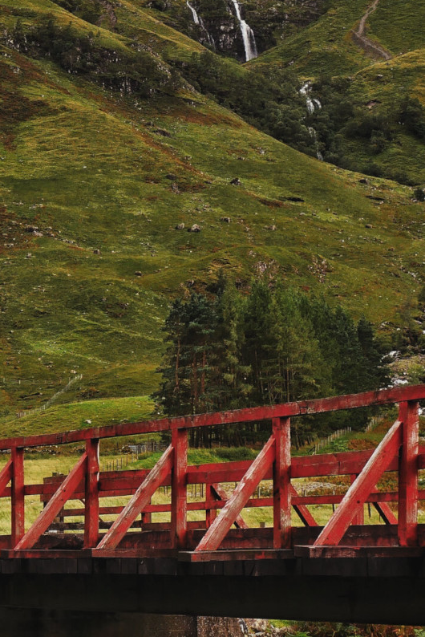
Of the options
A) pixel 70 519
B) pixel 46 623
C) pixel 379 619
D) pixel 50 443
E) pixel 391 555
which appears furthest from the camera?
pixel 70 519

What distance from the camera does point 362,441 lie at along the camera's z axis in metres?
67.1

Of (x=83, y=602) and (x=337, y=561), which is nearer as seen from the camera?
(x=337, y=561)

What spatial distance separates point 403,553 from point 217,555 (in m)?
2.70

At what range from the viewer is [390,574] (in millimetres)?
13600

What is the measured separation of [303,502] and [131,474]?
2.77 metres

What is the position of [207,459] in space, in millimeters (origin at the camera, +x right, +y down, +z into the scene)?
(-300, 7618, 62021)

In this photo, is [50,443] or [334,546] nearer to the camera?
[334,546]

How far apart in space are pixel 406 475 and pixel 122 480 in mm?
5889

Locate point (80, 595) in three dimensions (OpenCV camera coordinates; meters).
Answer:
(-2.33, 4.89, 20.25)

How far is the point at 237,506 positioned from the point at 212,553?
0.72 m

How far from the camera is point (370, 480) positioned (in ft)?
44.8

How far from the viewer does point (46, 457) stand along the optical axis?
237 ft

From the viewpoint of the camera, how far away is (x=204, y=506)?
72.0 feet

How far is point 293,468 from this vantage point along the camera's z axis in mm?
15490

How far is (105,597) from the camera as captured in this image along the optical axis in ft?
64.8

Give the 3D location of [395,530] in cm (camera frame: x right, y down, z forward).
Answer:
(267, 310, 1694)

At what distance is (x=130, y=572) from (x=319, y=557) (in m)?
4.04

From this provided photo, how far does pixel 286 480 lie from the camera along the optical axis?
48.6ft

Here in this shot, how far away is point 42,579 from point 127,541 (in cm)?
170

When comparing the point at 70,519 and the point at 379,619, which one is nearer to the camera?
the point at 379,619

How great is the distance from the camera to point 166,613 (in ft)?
63.1

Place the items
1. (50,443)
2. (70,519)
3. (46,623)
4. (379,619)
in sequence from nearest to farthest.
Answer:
1. (379,619)
2. (50,443)
3. (46,623)
4. (70,519)
